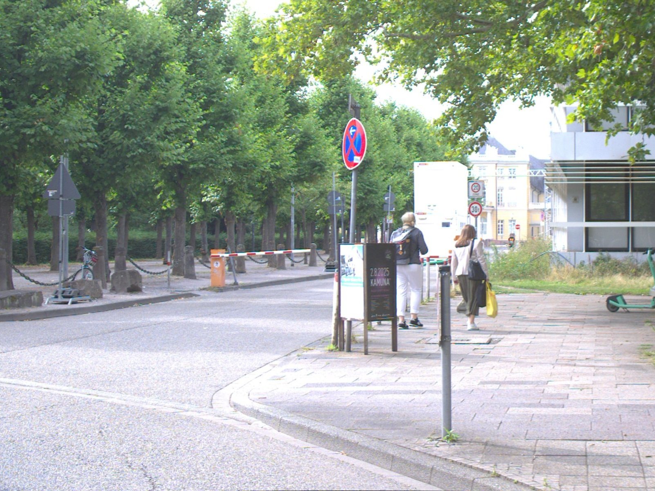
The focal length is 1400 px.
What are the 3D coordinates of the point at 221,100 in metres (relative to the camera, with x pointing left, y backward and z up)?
(3.38, -44.76, 4.59)

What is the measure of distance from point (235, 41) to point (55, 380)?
113 ft

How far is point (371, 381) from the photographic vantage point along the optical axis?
44.0 ft

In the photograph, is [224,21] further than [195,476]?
Yes

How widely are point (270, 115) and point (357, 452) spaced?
44127mm

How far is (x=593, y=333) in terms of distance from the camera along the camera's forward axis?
64.6 feet

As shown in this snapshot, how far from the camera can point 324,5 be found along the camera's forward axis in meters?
25.8

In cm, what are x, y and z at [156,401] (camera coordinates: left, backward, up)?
(148, -1210, -134)

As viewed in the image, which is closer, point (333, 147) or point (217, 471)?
point (217, 471)

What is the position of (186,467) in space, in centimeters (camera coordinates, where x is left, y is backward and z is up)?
(88, -880, -138)

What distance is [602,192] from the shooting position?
43712 mm

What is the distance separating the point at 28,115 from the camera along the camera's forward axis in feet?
103

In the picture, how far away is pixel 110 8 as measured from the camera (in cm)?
3469

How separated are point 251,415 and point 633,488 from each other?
418cm

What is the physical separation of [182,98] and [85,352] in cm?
2220

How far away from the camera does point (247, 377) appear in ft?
46.6

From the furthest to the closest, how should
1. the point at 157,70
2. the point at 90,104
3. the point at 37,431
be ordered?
the point at 157,70 → the point at 90,104 → the point at 37,431

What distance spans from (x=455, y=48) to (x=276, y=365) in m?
14.4

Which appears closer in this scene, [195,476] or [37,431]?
[195,476]

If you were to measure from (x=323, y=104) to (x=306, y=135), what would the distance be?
26.2 ft

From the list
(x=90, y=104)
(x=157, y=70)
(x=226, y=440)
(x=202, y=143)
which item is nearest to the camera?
(x=226, y=440)

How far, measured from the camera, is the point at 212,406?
11.6 meters

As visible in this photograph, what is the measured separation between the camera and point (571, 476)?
7.72 m
